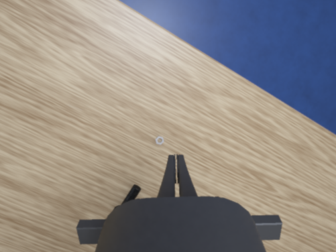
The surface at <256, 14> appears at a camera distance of 97.4 centimeters.
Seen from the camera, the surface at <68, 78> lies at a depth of 30.1 centimeters.
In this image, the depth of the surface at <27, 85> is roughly 29.7 centimeters.
